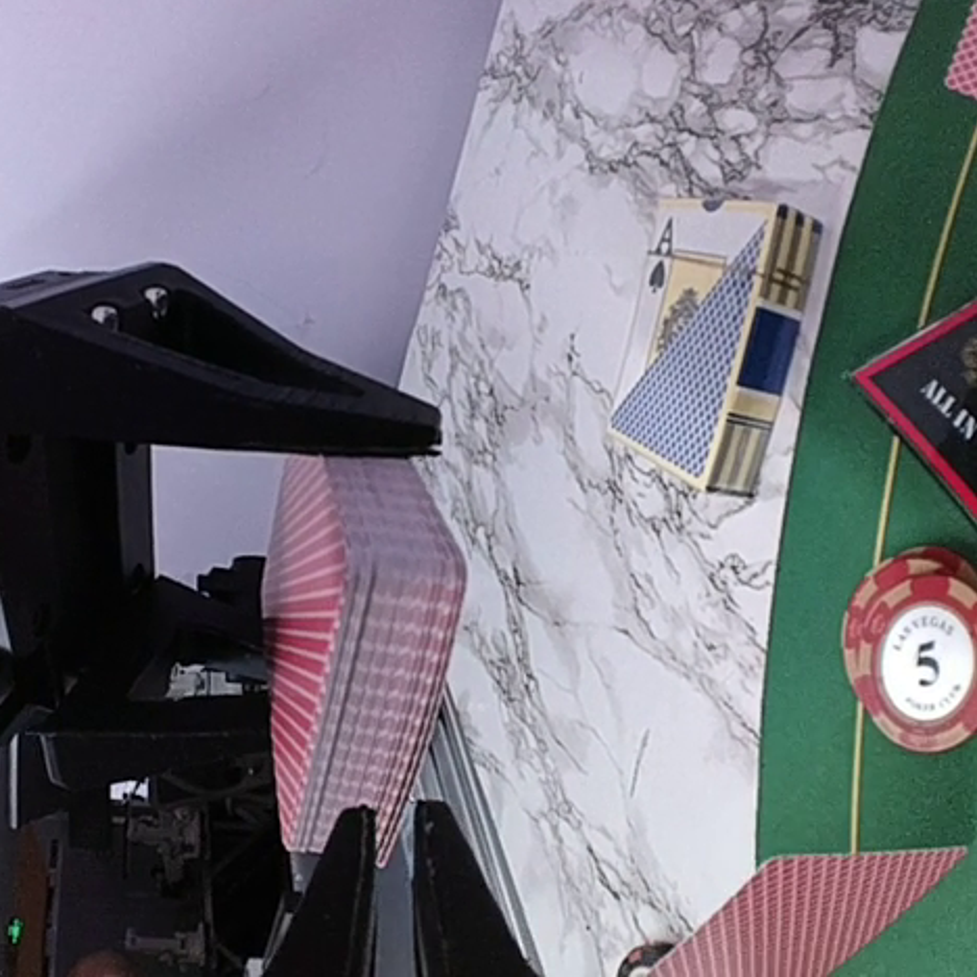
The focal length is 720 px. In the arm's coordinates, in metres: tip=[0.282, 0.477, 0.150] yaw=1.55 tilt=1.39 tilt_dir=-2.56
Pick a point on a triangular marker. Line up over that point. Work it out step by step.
Triangular marker: pixel (963, 387)
Where the gripper would land: (395, 835)
Error right in the image: about 0.044 m
Error up in the image: about 0.076 m
Image right, in the arm's axes = (cos(yaw), sin(yaw)) = (cos(1.55), sin(1.55)) = (0.021, 1.000)
Image up, in the arm's axes = (-sin(yaw), cos(yaw)) = (-1.000, 0.021)
Move = error right * image right + error up * image up = 0.044 * (0.021, 1.000) + 0.076 * (-1.000, 0.021) = (-0.075, 0.046) m
Target = tip + move = (0.282, 0.477) + (-0.075, 0.046) = (0.207, 0.523) m
Length of the move = sqrt((-0.075)^2 + 0.046^2) = 0.088 m
Lined up before moving (within 0.02 m)? 0.088 >= 0.02, so no
